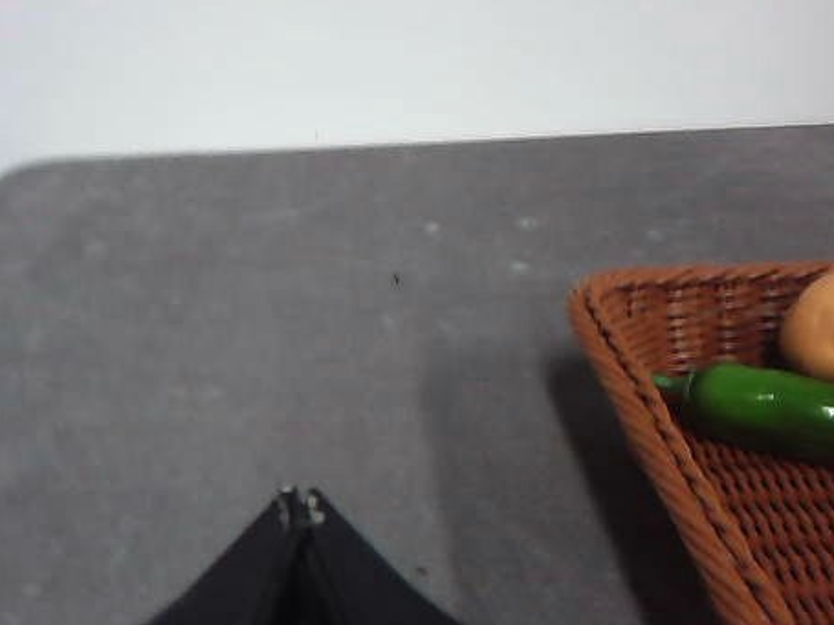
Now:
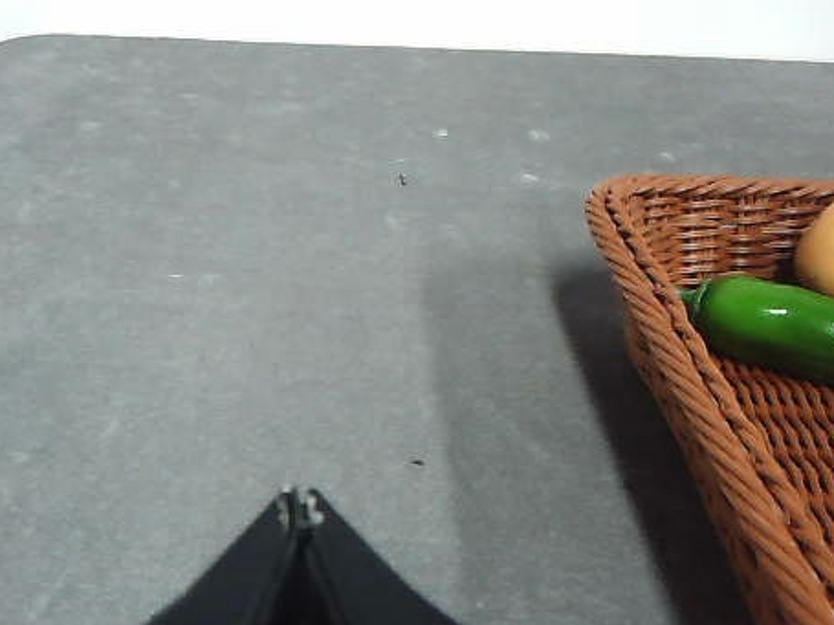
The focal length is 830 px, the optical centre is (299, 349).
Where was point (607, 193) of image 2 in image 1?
[587, 291]
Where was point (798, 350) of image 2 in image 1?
[787, 435]
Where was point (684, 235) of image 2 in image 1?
[669, 324]
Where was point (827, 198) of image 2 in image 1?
[805, 279]
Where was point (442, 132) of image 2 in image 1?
[433, 227]
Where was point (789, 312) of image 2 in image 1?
[775, 397]
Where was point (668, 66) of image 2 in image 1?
[651, 144]
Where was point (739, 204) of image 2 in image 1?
[719, 290]
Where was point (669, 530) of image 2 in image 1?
out of view
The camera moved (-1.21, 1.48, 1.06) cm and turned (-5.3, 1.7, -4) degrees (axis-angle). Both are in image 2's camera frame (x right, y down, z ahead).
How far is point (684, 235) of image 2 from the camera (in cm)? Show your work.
In image 1: (669, 324)
Lens distortion: small
With the camera's turn undone = (669, 324) rotated by (5.3, -1.7, 4) degrees = (645, 273)
Shift in x = 645 - 684 = -39 px
Pixels from centre = 645 - 299 = 346 px
Depth = (focal length * move right - pixels from centre * move ahead) / shift = (830 * (-1.21) - 346 * 1.06) / (-39) = (-1004.3 - 366.76) / (-39) = -1371.06 / (-39) = 35.2 cm
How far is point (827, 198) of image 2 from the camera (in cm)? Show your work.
In image 1: (805, 279)
Lens distortion: small
With the camera's turn undone = (805, 279) rotated by (5.3, -1.7, 4) degrees = (783, 237)
Shift in x = 783 - 827 = -44 px
Pixels from centre = 783 - 299 = 484 px
Depth = (focal length * move right - pixels from centre * move ahead) / shift = (830 * (-1.21) - 484 * 1.06) / (-44) = (-1004.3 - 513.04) / (-44) = -1517.34 / (-44) = 34.5 cm
